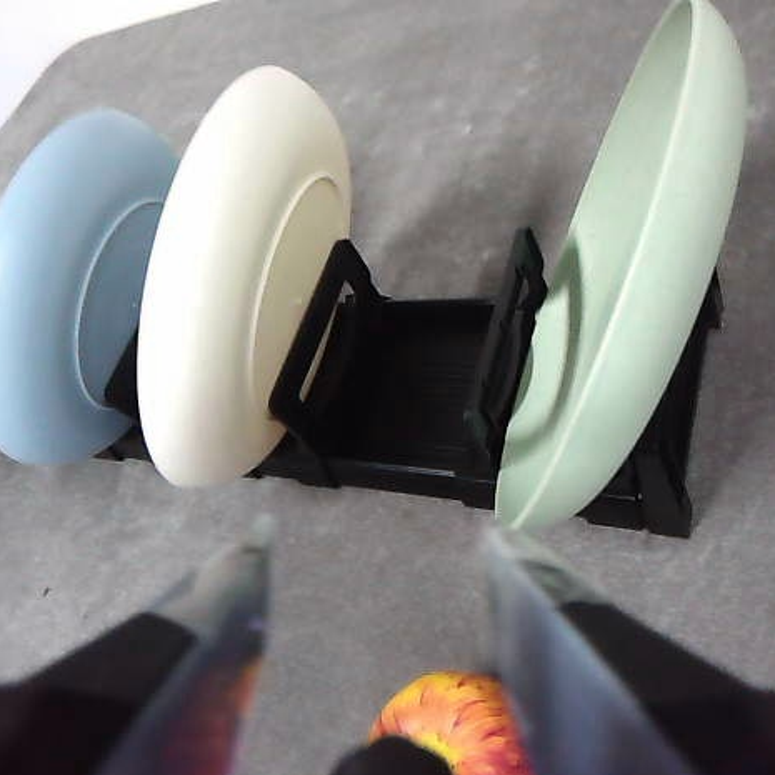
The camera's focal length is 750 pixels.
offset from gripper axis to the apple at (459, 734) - 2.6 centimeters to the right; 12.1 centimeters down
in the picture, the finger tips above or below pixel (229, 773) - above
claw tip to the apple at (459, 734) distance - 14.5 centimeters
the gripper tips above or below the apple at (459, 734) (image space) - above
